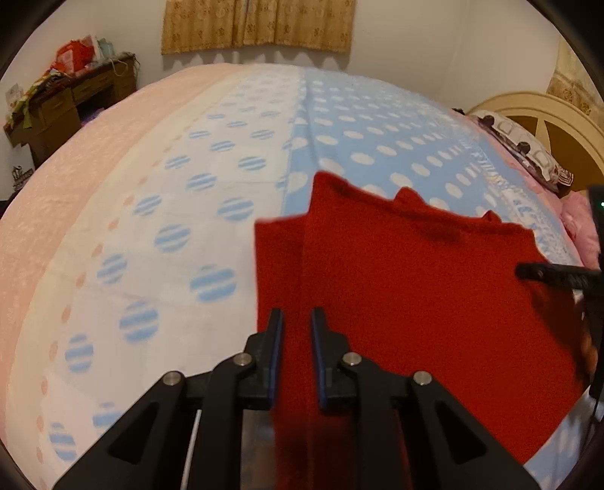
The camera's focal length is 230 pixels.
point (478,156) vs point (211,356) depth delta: 27 cm
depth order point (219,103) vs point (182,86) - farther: Point (182,86)
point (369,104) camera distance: 44 cm
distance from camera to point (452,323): 13 cm
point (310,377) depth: 10 cm
